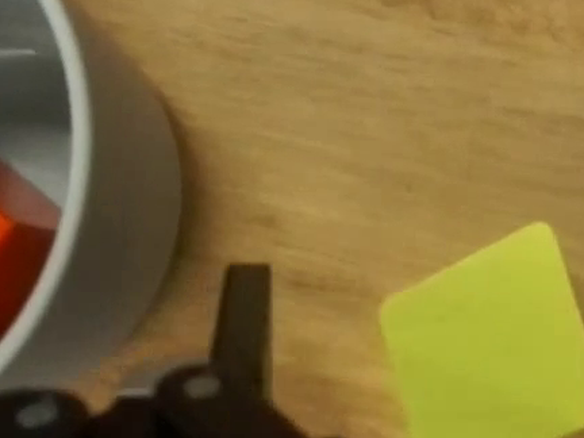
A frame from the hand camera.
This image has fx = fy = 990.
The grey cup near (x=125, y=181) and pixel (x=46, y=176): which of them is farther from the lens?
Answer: pixel (x=46, y=176)
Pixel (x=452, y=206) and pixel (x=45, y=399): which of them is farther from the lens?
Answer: pixel (x=452, y=206)
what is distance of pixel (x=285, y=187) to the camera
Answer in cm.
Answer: roughly 19 centimetres
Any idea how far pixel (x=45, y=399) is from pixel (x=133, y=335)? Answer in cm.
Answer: roughly 8 centimetres
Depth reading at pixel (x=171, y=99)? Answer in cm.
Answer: roughly 19 centimetres
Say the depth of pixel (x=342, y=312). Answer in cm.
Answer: roughly 18 centimetres
